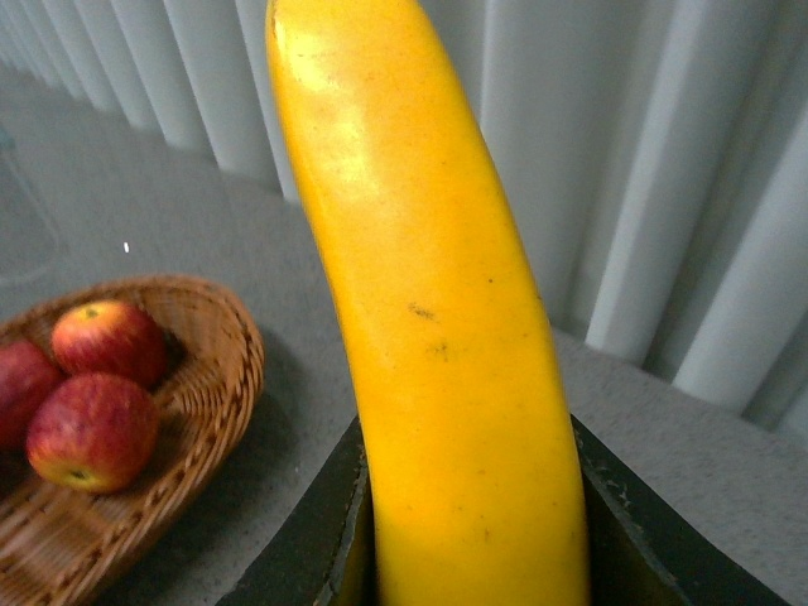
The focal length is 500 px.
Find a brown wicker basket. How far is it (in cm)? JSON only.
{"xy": [68, 542], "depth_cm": 31.0}
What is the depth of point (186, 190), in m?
0.687
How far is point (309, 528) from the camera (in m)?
0.066
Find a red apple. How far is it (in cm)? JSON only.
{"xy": [91, 441], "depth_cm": 30.4}
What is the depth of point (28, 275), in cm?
56.6
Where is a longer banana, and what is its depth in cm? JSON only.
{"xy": [477, 493], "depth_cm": 6.7}
